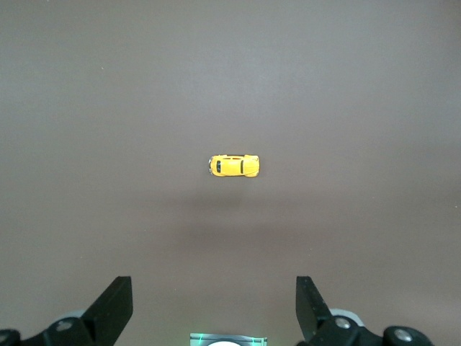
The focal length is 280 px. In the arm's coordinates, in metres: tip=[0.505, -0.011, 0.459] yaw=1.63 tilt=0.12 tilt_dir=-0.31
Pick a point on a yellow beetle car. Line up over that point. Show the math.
Yellow beetle car: pixel (223, 165)
Spot straight below the gripper: (237, 163)
Error right in the picture ≈ -0.029 m
Error up in the picture ≈ -0.003 m
Picture right, in the arm's axes = (cos(yaw), sin(yaw)) = (cos(1.63), sin(1.63)) = (-0.059, 0.998)
Picture up, in the arm's axes = (-sin(yaw), cos(yaw)) = (-0.998, -0.059)
Move = error right × picture right + error up × picture up = -0.029 × (-0.059, 0.998) + (-0.003) × (-0.998, -0.059) = (0.005, -0.029) m
Goal = tip + move = (0.505, -0.011) + (0.005, -0.029) = (0.510, -0.040) m
Distance to move = √(0.005² + (-0.029)²) = 0.029 m
Lined up before the move (within 0.02 m)? 0.029 ≥ 0.02, so no
